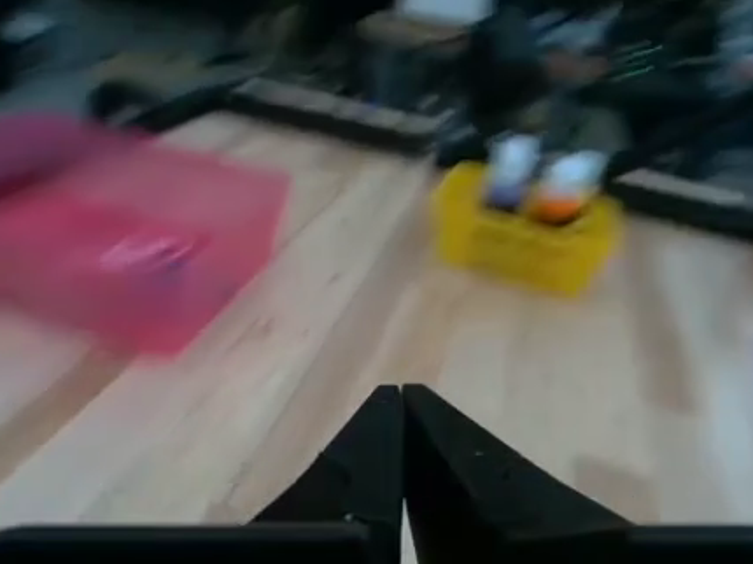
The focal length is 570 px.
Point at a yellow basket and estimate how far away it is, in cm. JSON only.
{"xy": [548, 256], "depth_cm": 46.2}
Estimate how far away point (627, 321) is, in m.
0.470
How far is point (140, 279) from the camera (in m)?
0.317
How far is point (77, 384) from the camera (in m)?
0.323
